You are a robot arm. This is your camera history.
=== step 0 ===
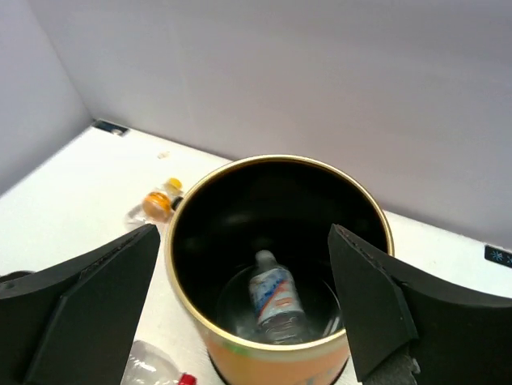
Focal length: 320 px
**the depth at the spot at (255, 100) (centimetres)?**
61.7 centimeters

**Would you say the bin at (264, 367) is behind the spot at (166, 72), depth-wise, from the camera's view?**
Nope

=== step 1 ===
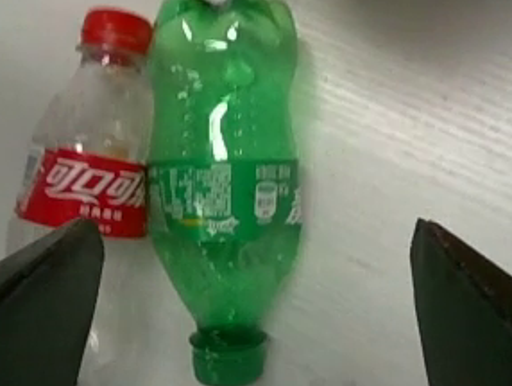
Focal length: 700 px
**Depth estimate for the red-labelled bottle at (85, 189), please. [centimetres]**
27.5 centimeters

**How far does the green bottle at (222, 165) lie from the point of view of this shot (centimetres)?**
26.5 centimeters

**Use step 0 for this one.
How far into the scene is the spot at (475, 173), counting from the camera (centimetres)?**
51.5 centimeters

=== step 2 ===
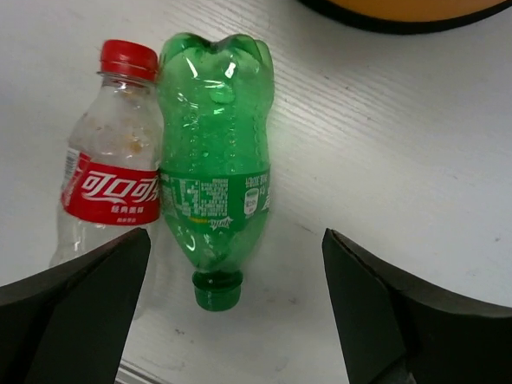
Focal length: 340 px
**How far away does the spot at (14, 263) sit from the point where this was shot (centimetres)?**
24.5 centimeters

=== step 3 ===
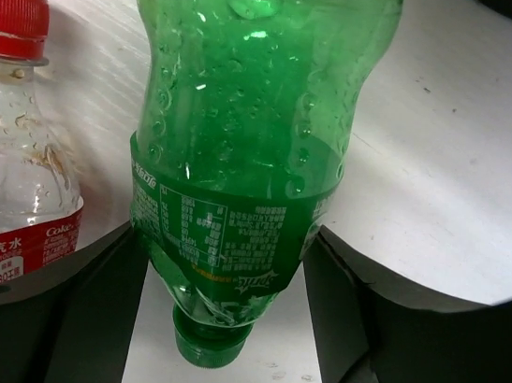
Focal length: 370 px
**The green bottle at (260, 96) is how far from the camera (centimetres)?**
8.9 centimeters

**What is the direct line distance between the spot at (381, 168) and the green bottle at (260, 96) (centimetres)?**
7.9 centimeters

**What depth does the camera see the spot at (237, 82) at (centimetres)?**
8.8 centimeters

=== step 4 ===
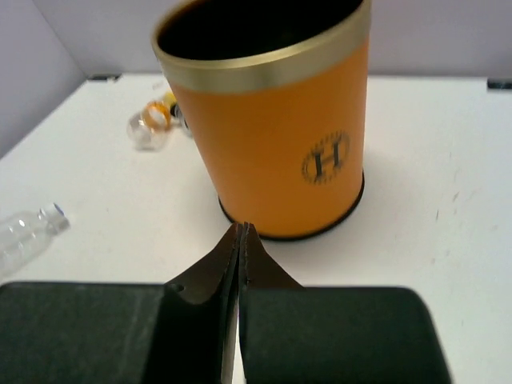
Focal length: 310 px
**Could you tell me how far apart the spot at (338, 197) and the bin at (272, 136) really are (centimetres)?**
15.3 centimeters

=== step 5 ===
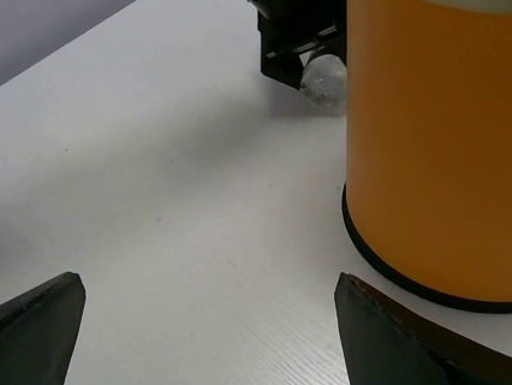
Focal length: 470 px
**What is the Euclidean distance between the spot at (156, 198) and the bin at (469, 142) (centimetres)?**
33.6 centimeters

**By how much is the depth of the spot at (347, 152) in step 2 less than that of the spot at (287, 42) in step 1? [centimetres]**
6.2 centimeters

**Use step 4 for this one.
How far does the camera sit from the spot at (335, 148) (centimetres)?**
33.6 centimeters

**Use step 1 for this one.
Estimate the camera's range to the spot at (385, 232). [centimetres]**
30.7 centimeters

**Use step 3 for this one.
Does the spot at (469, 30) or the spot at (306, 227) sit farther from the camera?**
The spot at (469, 30)

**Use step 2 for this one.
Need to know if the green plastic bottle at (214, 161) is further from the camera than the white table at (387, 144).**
Nope

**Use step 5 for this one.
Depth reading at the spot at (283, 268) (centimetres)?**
42.7 centimeters

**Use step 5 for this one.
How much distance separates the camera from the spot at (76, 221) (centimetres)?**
51.1 centimeters

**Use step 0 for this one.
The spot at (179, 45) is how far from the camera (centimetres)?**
61.0 centimeters

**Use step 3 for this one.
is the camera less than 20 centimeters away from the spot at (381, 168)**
Yep

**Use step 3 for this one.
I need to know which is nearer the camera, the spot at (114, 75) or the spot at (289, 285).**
The spot at (114, 75)

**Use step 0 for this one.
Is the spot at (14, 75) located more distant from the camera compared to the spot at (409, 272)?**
Yep

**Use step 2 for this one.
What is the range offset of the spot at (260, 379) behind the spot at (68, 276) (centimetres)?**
16.0 centimeters

